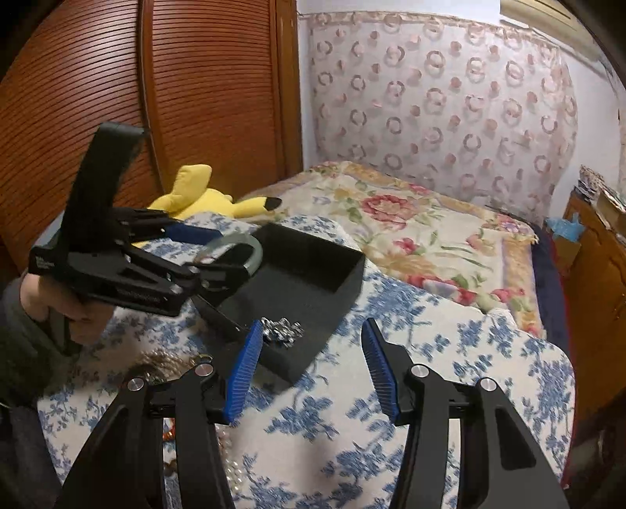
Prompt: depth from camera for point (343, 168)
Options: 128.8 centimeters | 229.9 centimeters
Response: 128.8 centimeters

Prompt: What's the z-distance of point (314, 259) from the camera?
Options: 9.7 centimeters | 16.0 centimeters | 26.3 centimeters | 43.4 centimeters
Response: 26.3 centimeters

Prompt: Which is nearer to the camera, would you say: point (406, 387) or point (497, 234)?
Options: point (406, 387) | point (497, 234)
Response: point (406, 387)

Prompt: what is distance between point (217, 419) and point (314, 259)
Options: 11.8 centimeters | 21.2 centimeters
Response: 21.2 centimeters

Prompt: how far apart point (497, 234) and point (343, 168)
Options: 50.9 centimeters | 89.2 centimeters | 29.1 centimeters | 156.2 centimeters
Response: 89.2 centimeters

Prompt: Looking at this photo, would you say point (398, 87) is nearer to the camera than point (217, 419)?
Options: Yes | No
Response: No

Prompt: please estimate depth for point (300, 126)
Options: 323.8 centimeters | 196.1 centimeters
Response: 196.1 centimeters

